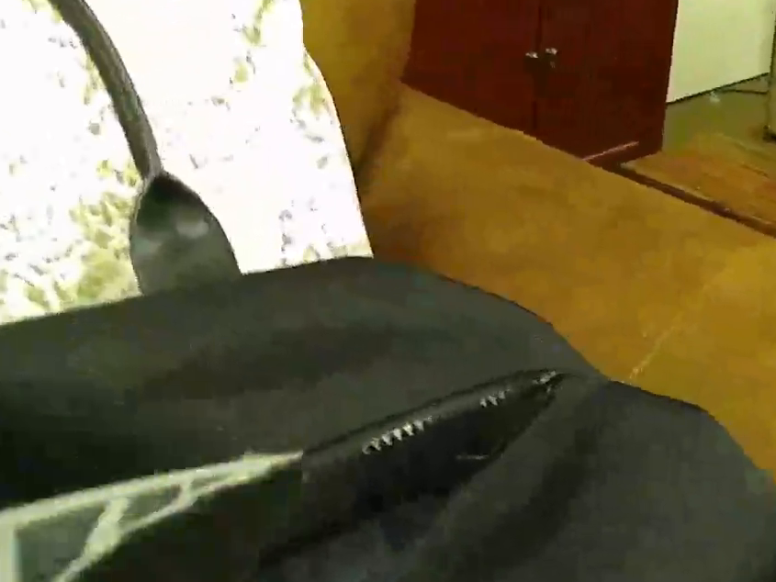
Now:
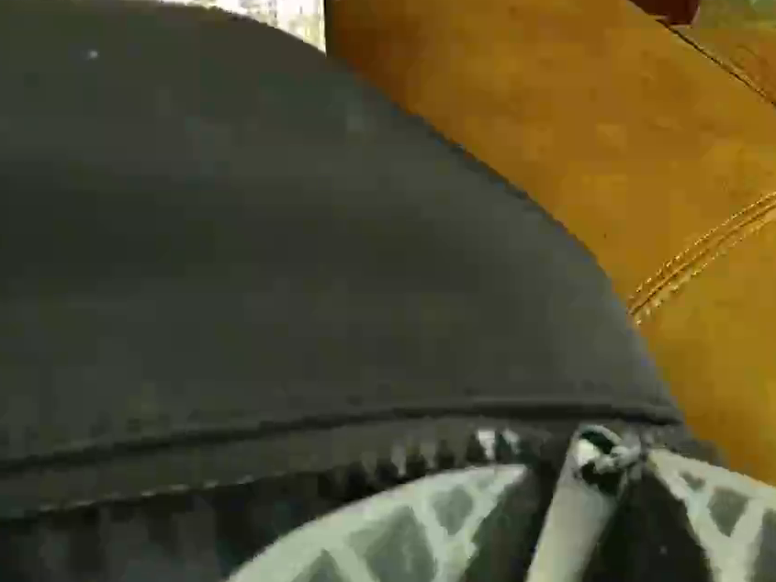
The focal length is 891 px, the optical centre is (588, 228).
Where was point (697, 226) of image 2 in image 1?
[654, 310]
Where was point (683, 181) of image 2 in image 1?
[638, 281]
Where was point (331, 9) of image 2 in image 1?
[369, 223]
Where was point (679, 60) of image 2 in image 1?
[627, 194]
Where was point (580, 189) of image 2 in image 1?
[568, 306]
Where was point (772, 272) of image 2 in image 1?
[712, 327]
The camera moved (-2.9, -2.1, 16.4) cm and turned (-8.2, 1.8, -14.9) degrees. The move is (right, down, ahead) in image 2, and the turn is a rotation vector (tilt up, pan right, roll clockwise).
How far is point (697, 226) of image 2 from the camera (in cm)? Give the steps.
Same point in image 1: (654, 310)
Lens distortion: small
Without the rotation = (654, 310) rotated by (8.2, -1.8, 14.9) degrees = (619, 194)
Parallax in x = 619 - 697 = -78 px
Pixels from centre = 619 - 588 = 31 px
Depth = (focal length * move right - pixels from centre * move ahead) / parallax = (891 * (-2.9) - 31 * 16.4) / (-78) = (-2583.9 - 508.4) / (-78) = -3092.3 / (-78) = 39.6 cm
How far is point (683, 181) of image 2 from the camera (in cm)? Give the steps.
Same point in image 1: (638, 281)
Lens distortion: small
Without the rotation = (638, 281) rotated by (8.2, -1.8, 14.9) degrees = (611, 162)
Parallax in x = 611 - 683 = -72 px
Pixels from centre = 611 - 588 = 23 px
Depth = (focal length * move right - pixels from centre * move ahead) / parallax = (891 * (-2.9) - 23 * 16.4) / (-72) = (-2583.9 - 377.2) / (-72) = -2961.1 / (-72) = 41.1 cm
